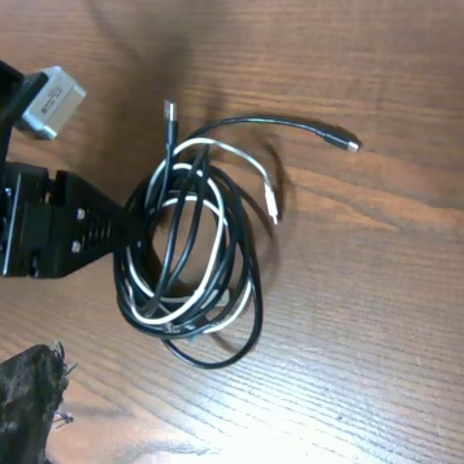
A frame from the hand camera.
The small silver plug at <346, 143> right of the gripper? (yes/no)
yes
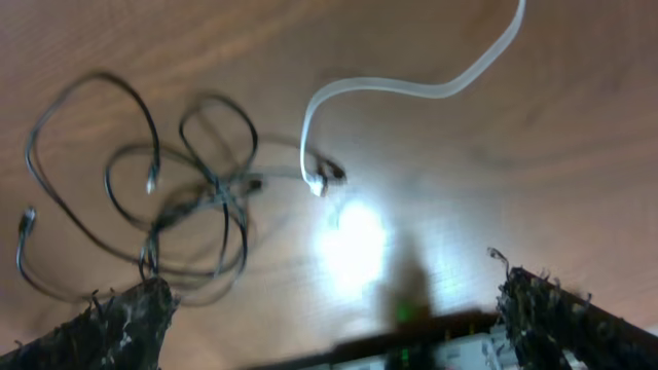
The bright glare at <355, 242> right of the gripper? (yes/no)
yes
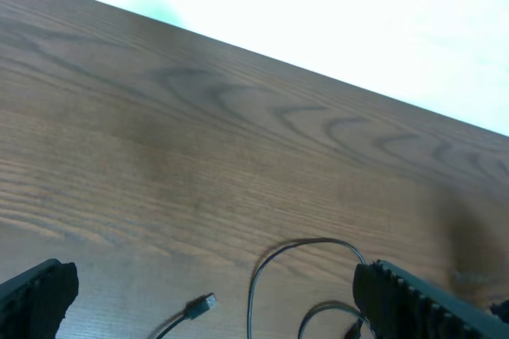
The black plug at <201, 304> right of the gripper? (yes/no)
no
